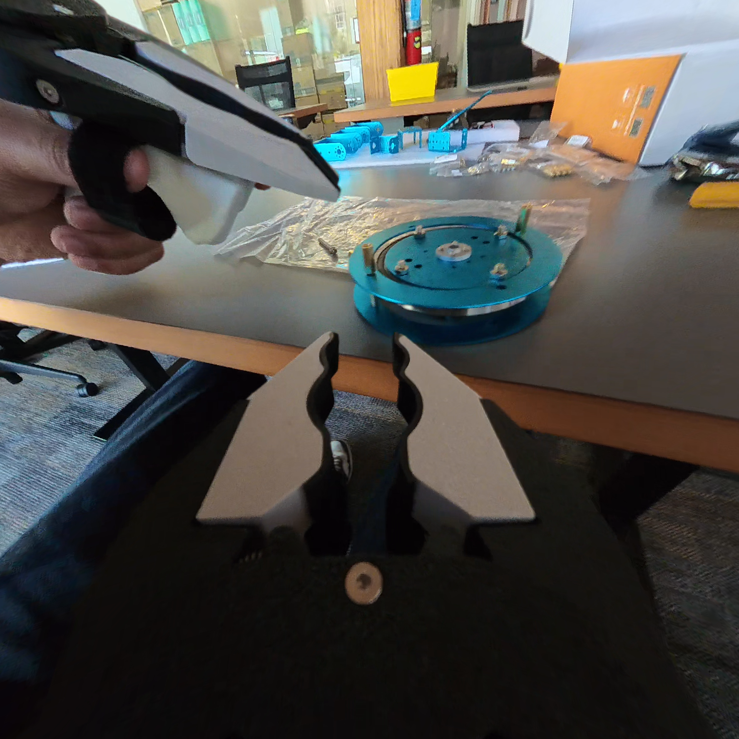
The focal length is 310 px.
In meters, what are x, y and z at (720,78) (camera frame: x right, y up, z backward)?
(0.323, 0.267, -0.285)

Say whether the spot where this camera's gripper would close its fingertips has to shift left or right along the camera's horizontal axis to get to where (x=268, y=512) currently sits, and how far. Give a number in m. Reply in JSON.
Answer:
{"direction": "left", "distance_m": 0.020}

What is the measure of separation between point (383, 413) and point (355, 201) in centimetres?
83.1

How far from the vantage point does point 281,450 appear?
78 millimetres

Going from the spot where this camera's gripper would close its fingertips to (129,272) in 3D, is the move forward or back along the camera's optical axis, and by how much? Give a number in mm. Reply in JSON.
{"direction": "forward", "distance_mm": 32}

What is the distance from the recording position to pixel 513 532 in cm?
6.0

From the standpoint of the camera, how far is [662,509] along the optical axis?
2.563 ft

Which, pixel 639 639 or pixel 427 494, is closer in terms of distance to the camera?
pixel 639 639

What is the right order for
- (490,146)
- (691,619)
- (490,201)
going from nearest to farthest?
(490,201), (490,146), (691,619)

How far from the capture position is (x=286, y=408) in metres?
0.09

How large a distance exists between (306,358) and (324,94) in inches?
190.66

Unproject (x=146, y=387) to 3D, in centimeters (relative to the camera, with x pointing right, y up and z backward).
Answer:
(-91.5, -7.4, -127.4)

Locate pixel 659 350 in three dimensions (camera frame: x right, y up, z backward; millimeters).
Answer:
(135, 9, -144)

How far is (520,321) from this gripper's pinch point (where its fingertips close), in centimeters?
8.5

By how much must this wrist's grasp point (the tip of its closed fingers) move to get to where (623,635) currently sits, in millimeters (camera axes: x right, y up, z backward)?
(39, -56, 105)

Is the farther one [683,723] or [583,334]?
[583,334]

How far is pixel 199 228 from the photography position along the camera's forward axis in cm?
15.1

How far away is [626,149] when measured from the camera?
0.35 metres

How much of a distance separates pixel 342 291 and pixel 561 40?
635 millimetres

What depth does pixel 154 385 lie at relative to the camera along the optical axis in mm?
1255

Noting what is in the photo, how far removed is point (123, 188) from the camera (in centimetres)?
12.4

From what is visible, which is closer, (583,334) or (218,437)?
(218,437)

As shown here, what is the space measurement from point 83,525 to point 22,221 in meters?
0.27

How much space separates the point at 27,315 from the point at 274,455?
1.172ft

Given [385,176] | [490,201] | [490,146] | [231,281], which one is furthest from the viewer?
[490,146]

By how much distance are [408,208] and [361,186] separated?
12.6 centimetres

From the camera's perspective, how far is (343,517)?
2.520 feet
